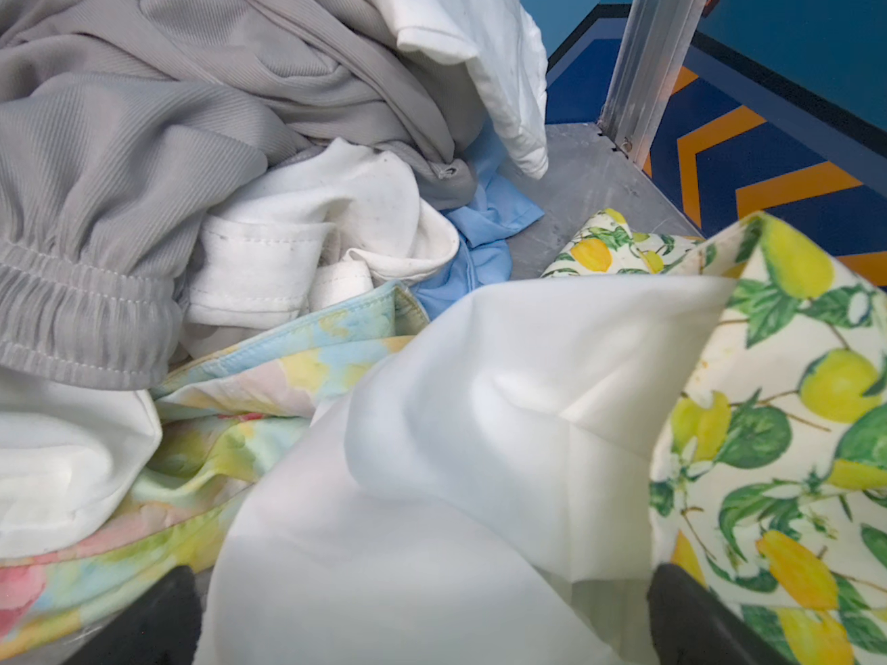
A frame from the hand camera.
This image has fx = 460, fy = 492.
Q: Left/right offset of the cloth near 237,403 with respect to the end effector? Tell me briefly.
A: Best guess: 65mm left.
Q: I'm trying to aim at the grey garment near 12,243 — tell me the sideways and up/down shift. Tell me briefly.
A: 121mm left and 47mm up.
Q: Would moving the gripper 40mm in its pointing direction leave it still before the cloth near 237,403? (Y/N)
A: Y
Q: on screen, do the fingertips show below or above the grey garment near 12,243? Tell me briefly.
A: The fingertips appear below the grey garment near 12,243 in the image.
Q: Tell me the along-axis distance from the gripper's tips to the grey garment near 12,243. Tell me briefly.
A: Roughly 71mm.
